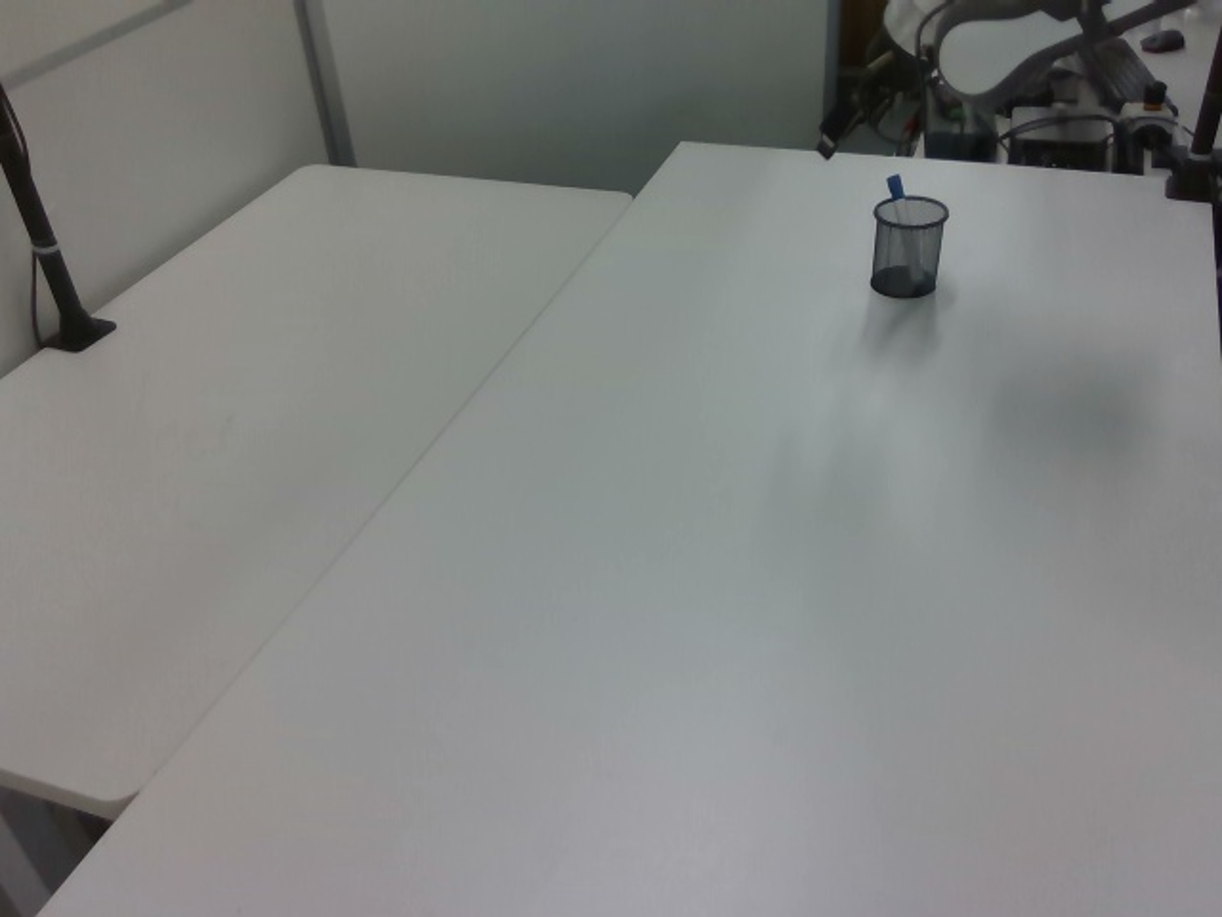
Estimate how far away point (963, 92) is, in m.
1.090
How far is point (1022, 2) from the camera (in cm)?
102.5
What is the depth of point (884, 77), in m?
1.248
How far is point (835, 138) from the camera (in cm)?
129.2
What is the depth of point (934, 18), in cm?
116.4
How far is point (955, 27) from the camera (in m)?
1.064
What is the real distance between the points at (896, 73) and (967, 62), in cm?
18.1
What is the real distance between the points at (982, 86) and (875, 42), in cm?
20.8
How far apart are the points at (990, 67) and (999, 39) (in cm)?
2.6
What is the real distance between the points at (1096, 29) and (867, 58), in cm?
30.6
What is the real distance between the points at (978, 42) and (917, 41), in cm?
15.1
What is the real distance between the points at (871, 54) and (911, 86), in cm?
5.5
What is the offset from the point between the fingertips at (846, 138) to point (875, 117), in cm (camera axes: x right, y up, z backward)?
3.6, 2.7, -0.9
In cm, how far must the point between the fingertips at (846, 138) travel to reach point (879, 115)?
4.8
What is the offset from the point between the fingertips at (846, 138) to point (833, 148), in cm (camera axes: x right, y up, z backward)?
-2.4, -2.3, 4.2
